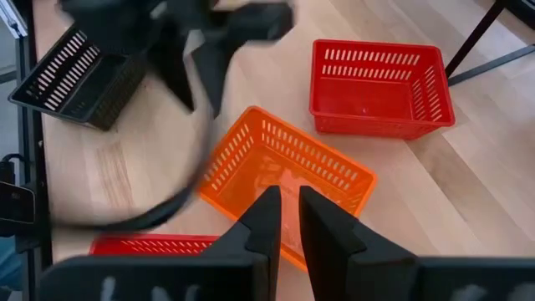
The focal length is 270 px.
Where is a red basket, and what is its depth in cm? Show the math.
Location: (379, 93)
Endpoints: (380, 135), (386, 43)
Apparent size = sqrt((386 - 380)**2 + (135 - 43)**2) = 92 px
Physical size ~ 11.5 cm
Depth = focal length * physical size / apparent size = 270 * 11.5 / 92 = 33.8 cm
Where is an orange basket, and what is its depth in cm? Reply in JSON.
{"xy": [266, 155], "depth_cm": 33.1}
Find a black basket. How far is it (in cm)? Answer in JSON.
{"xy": [78, 87], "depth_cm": 39.0}
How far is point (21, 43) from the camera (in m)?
0.44
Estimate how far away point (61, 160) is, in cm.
34.1
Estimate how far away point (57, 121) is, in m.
0.37
